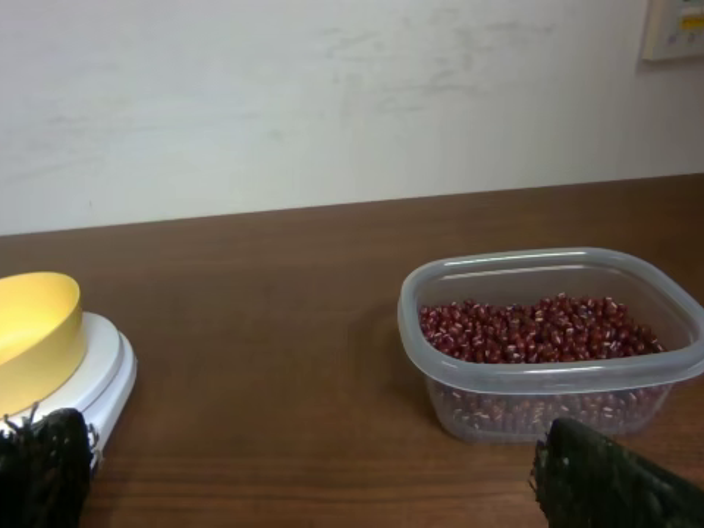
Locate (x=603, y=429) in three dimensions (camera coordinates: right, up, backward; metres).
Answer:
(0.138, -0.091, -0.270)

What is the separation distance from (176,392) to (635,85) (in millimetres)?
584

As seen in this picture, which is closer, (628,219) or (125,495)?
(125,495)

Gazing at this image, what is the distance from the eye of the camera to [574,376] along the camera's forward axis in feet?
0.780

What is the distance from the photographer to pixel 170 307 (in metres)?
0.450

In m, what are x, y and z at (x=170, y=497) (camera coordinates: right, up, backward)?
(-0.107, -0.138, -0.273)

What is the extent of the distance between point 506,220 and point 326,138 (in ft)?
0.765

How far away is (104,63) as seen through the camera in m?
0.534

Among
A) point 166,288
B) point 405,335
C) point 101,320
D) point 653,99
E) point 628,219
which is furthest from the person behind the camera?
point 653,99

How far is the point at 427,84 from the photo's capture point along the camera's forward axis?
55.5cm

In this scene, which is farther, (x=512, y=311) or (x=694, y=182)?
(x=694, y=182)

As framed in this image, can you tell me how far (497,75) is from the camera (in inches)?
21.77

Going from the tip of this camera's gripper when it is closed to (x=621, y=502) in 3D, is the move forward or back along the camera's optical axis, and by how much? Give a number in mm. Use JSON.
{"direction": "back", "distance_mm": 20}

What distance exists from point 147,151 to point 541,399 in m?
0.532

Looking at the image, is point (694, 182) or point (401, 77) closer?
point (401, 77)

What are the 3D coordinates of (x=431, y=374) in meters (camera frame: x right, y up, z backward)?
(0.041, -0.058, -0.252)

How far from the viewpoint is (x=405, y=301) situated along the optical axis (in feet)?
0.982

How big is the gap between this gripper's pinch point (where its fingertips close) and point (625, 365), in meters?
0.202

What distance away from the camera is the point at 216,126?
1.878ft

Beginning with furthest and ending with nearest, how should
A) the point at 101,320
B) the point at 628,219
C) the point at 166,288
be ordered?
1. the point at 628,219
2. the point at 166,288
3. the point at 101,320

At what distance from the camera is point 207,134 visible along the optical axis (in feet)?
1.894

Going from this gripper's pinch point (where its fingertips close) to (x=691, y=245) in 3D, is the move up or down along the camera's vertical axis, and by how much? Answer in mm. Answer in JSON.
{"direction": "up", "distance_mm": 52}

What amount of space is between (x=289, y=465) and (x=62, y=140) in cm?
51.9

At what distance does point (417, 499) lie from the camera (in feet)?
0.865

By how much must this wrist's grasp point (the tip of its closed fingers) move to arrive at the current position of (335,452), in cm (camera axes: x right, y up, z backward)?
(-0.4, -8.2, -19.9)

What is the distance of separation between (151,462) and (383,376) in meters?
0.166
